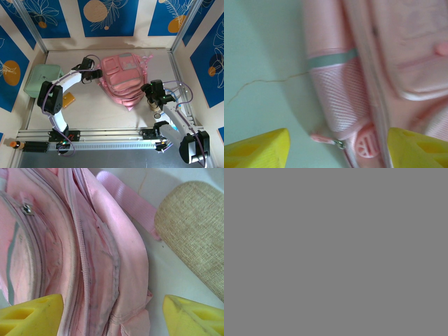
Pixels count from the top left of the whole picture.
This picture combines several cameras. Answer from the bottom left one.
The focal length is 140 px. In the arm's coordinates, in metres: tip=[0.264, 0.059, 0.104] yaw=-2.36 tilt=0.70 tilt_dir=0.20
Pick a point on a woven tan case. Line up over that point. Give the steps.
Woven tan case: at (196, 231)
Where the gripper would land: (156, 273)
Offset right in the picture: about 0.042 m
Offset up in the picture: about 0.048 m
Picture right, in the arm's axes = (cos(yaw), sin(yaw)) = (cos(-2.36), sin(-2.36)) = (-0.710, -0.704)
Picture up, in the arm's axes = (-sin(yaw), cos(yaw)) = (0.704, -0.710)
Move = offset right * picture right + offset up * picture up = 0.042 * (-0.710, -0.704) + 0.048 * (0.704, -0.710) = (0.004, -0.064) m
Goal = tip + move = (0.264, 0.059) + (0.004, -0.064) = (0.268, -0.005) m
Length of the move = sqrt(0.004^2 + (-0.064)^2) = 0.064 m
Lined up before moving (within 0.02 m)? 0.064 >= 0.02, so no
